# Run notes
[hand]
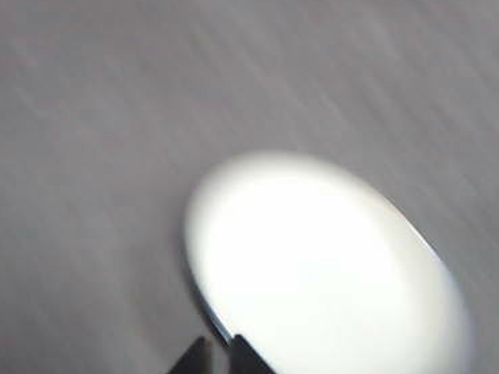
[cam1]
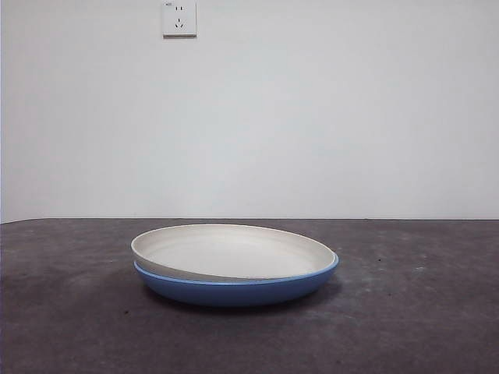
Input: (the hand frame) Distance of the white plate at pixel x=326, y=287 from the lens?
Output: It's roughly 0.481 m from the lens.
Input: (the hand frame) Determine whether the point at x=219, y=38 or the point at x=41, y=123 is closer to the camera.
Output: That would be the point at x=41, y=123.
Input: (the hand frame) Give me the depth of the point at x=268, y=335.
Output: About 0.446 m from the camera.
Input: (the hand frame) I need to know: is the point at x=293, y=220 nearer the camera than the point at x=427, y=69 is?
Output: Yes
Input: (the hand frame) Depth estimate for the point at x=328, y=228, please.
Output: It's 0.519 m away.
